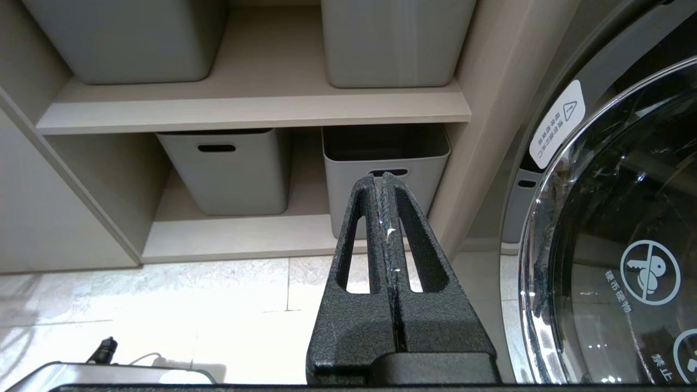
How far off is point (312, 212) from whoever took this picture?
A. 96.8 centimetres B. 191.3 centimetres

A

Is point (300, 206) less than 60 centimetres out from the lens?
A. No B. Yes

A

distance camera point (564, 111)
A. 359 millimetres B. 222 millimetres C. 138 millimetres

A

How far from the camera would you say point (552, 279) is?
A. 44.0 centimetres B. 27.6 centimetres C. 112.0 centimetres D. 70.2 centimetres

A

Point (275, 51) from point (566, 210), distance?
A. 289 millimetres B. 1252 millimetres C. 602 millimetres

C

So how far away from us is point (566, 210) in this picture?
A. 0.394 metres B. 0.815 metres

A

